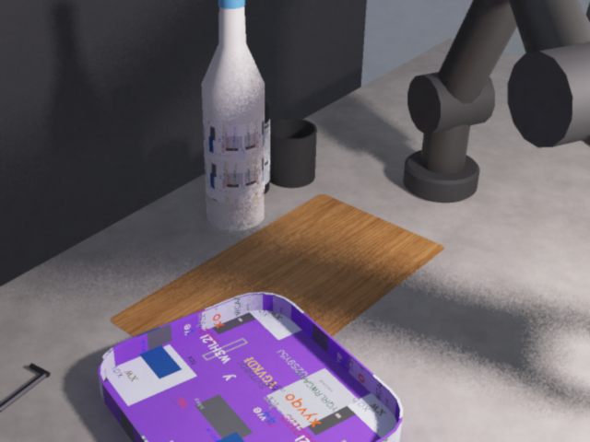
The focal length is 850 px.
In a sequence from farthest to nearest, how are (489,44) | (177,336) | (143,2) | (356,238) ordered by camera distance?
1. (143,2)
2. (356,238)
3. (489,44)
4. (177,336)

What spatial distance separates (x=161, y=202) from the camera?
115.1 centimetres

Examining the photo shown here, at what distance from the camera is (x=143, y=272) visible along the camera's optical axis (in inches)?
39.89

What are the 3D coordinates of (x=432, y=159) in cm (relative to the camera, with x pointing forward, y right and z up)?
(115.8, 18.8, 8.4)

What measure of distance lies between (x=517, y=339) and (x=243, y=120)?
1.321ft

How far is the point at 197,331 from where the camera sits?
0.916m

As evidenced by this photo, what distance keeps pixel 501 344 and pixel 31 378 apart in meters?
0.490

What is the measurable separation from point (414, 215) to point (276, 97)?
614mm

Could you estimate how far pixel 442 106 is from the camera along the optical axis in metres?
1.086

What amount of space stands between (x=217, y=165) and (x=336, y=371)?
0.320 metres

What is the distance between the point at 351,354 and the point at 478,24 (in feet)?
1.398

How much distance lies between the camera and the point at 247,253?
1.050 m

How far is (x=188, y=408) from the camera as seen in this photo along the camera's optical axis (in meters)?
0.819

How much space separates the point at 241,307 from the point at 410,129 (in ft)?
1.778

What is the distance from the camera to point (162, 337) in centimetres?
89.2

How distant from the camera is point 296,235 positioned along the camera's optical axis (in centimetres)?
108.8

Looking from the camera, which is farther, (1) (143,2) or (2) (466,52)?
(1) (143,2)

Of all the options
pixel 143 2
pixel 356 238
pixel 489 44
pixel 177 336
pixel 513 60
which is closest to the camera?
pixel 177 336

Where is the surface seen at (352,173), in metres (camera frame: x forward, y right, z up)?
(1.231, 0.083, 0.069)

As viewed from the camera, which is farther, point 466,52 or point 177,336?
point 466,52

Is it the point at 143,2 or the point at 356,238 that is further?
the point at 143,2

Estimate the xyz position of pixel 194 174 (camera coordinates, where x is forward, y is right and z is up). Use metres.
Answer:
(1.542, -0.183, 0.084)

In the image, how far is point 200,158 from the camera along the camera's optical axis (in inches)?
60.71
